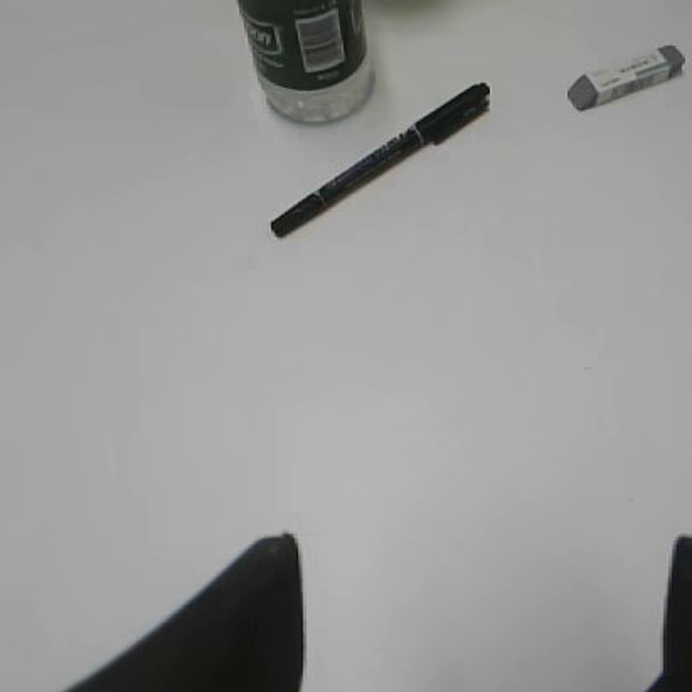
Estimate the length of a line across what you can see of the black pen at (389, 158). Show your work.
Real span ≈ 13.9 cm
Endpoints: (274, 233), (489, 93)
Span in pixels = sqrt((489 - 274)^2 + (233 - 93)^2) = 257 px
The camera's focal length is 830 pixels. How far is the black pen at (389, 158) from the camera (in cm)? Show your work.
Distance = focal length * real span / span in pixels = 830 * 13.9 / 257 = 44.9 cm
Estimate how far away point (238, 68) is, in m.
0.465
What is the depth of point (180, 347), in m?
0.383
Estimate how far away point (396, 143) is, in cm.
42.9
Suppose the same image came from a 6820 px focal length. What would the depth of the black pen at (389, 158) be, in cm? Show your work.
Distance = focal length * real span / span in pixels = 6820 * 13.9 / 257 = 368.9 cm
